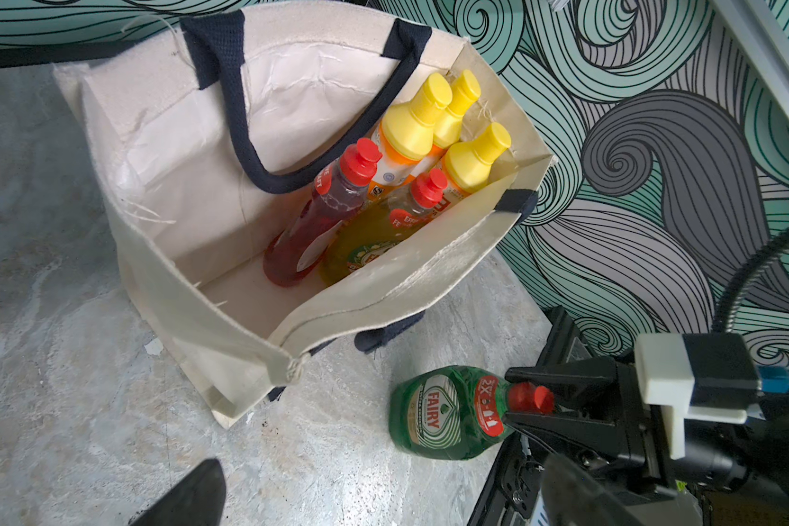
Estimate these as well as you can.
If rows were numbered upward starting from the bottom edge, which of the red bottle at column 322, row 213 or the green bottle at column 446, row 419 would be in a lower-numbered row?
the green bottle
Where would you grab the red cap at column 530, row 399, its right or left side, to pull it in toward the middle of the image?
left
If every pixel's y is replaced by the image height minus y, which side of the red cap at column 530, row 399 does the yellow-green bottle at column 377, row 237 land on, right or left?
left
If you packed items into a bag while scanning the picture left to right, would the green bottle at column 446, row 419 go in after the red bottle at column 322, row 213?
yes
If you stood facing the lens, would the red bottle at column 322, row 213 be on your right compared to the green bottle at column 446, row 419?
yes
